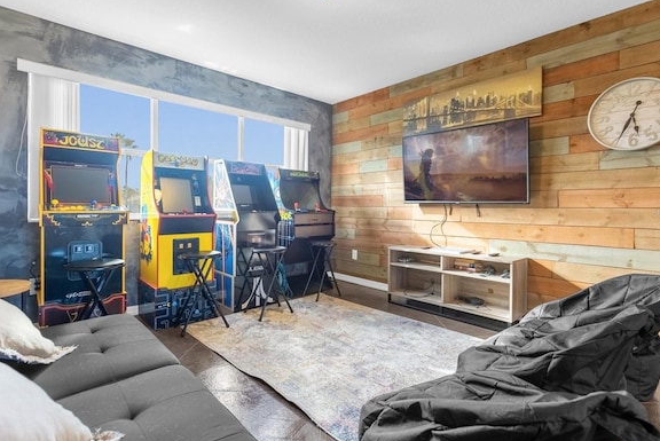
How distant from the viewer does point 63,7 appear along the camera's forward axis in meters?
2.86

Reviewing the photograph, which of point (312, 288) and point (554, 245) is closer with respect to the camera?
point (554, 245)

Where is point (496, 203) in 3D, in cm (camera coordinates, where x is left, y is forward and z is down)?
(-170, 356, -18)

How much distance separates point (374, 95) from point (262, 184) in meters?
2.07

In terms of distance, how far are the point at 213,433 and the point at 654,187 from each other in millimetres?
3461

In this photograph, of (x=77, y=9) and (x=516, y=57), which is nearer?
(x=77, y=9)

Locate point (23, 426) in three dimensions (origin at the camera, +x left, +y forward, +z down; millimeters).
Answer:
(597, 686, 401)

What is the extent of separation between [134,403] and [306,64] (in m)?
3.70

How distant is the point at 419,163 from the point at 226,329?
9.15 feet

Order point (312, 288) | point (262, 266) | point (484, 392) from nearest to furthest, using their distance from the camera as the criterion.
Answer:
point (484, 392), point (262, 266), point (312, 288)

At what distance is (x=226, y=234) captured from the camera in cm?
379

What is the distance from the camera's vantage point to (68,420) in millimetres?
815

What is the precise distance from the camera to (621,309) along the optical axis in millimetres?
1579

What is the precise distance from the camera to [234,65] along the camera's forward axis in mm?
3986

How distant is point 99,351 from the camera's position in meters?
1.58

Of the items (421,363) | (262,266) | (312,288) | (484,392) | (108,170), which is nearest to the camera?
(484,392)

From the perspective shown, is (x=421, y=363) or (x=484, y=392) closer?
(x=484, y=392)

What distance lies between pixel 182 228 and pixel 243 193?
3.49 feet

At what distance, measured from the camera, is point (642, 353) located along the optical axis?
1.90 m

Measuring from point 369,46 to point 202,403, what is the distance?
11.3 feet

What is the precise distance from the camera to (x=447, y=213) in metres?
4.10

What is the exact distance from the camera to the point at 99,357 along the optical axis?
1.47 metres

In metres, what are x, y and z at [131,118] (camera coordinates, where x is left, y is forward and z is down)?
(2.07, 3.60, -1.07)
